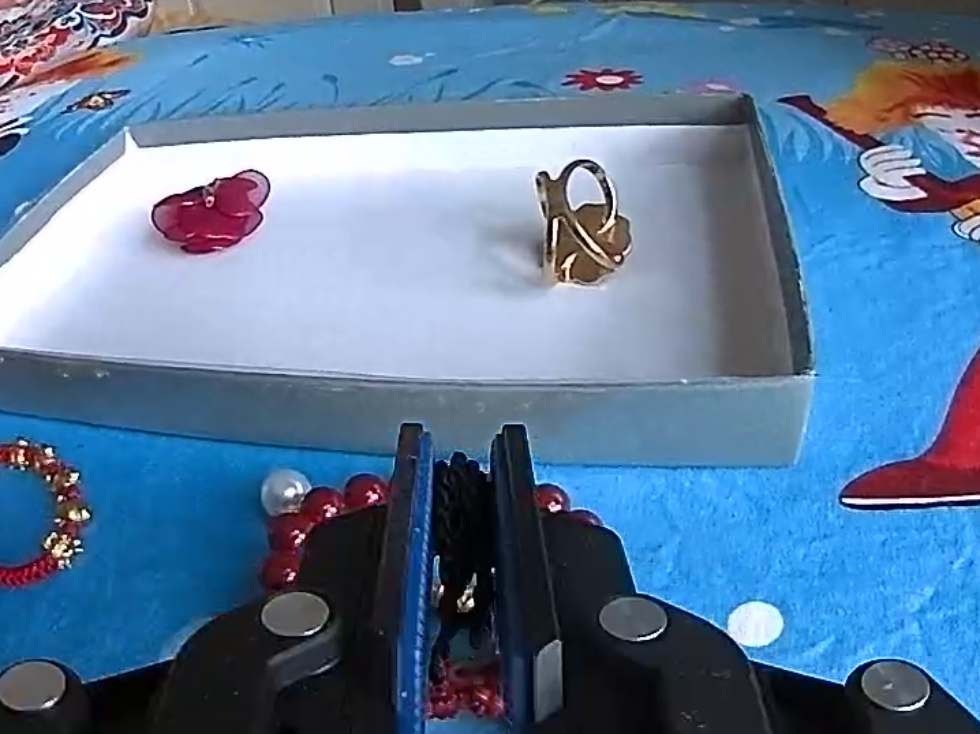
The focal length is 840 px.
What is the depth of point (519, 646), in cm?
7.6
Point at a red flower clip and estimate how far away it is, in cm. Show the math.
Location: (205, 217)
Edges: (161, 234), (266, 198)
Apparent size = √((266 - 161)² + (234 - 198)²) = 111 px
Actual size ≈ 4.5 cm
Depth = focal length × actual size / apparent size = 840 × 4.5 / 111 = 34.1 cm
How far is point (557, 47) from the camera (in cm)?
49.3
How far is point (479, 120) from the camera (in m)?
0.359
